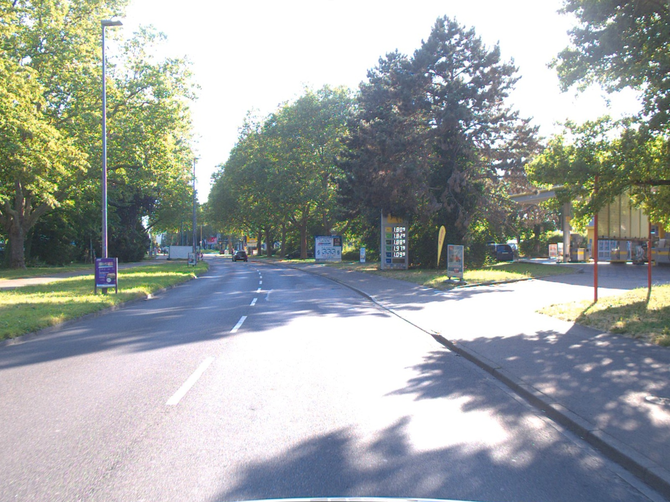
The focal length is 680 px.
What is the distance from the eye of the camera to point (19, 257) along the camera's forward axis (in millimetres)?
42245

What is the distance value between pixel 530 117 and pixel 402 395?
3055 cm

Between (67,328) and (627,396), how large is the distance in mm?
11215

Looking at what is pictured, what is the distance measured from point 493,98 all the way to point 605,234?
20.0 m

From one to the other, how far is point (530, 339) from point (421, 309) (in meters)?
7.03

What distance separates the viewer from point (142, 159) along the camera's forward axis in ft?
145

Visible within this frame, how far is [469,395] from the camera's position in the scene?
7.22m

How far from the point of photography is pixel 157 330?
13.0 meters

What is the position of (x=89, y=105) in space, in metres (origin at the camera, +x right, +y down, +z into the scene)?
(-17.00, -9.64, 46.64)

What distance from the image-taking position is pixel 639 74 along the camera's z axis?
12.9 metres

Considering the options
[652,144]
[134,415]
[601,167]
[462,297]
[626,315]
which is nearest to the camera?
[134,415]

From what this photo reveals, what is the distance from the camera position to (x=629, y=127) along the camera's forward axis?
14979mm

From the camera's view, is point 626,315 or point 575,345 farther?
point 626,315

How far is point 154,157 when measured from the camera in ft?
147

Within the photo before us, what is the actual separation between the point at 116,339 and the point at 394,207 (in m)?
32.7

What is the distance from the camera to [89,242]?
2721 inches

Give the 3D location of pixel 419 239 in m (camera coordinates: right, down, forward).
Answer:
(5.49, -0.71, 44.13)

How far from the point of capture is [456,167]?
37885 millimetres

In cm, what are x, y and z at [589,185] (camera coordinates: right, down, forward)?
(620, -153, 1654)

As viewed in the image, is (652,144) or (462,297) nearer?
(652,144)

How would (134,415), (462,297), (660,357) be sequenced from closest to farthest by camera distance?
(134,415)
(660,357)
(462,297)

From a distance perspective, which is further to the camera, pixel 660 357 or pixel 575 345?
pixel 575 345

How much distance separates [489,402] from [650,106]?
30.6ft
